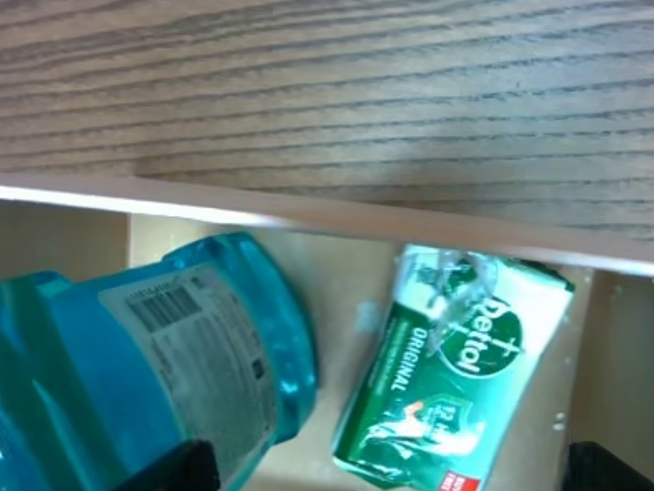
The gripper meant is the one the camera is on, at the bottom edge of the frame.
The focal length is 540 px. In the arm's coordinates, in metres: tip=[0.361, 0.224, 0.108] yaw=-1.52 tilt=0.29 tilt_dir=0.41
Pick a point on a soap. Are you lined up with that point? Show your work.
Soap: at (450, 376)
Spot straight below the gripper: (409, 340)
Error right in the image ≈ 0.014 m
Error up in the image ≈ -0.012 m
Image right, in the arm's axes = (cos(yaw), sin(yaw)) = (cos(-1.52), sin(-1.52)) = (0.051, -0.999)
Image up, in the arm's axes = (-sin(yaw), cos(yaw)) = (0.999, 0.051)
Move = error right × image right + error up × image up = 0.014 × (0.051, -0.999) + (-0.012) × (0.999, 0.051) = (-0.011, -0.015) m
Goal = tip + move = (0.361, 0.224) + (-0.011, -0.015) = (0.350, 0.209) m
Length of the move = √((-0.011)² + (-0.015)²) = 0.019 m
Lined up (within 0.02 m)? 0.019 < 0.02, so yes
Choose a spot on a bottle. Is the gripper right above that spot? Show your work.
Bottle: at (104, 393)
Spot straight below the gripper: (409, 340)
Error right in the image ≈ -0.054 m
Error up in the image ≈ 0.010 m (measured parallel to the ground, though from here the point appears below the landing spot)
Image right, in the arm's axes = (cos(yaw), sin(yaw)) = (cos(-1.52), sin(-1.52)) = (0.051, -0.999)
Image up, in the arm's axes = (-sin(yaw), cos(yaw)) = (0.999, 0.051)
Move = error right × image right + error up × image up = -0.054 × (0.051, -0.999) + 0.010 × (0.999, 0.051) = (0.007, 0.054) m
Goal = tip + move = (0.361, 0.224) + (0.007, 0.054) = (0.368, 0.278) m
Length of the move = √(0.007² + 0.054²) = 0.054 m
Lined up (within 0.02 m)? 0.054 ≥ 0.02, so no
